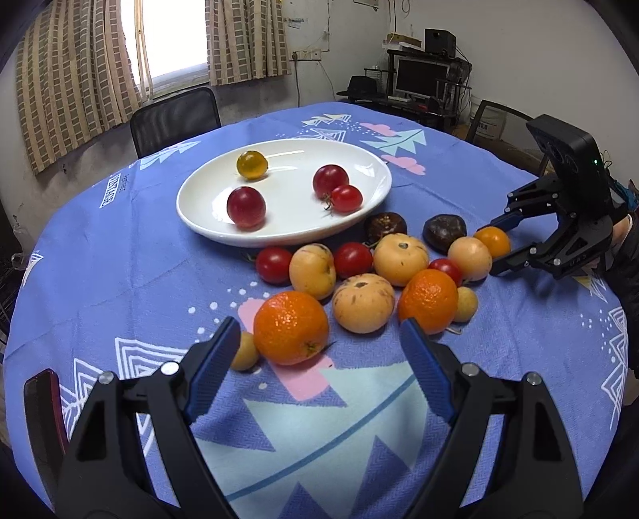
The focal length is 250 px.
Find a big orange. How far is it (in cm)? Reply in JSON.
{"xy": [291, 327], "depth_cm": 12.7}
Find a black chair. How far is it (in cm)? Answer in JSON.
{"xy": [175, 119], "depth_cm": 85.3}
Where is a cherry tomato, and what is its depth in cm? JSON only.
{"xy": [346, 198], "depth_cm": 23.5}
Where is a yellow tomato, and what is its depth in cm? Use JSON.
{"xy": [251, 165], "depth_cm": 29.8}
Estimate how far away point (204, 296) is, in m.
0.187
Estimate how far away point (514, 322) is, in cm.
15.0
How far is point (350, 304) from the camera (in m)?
0.147
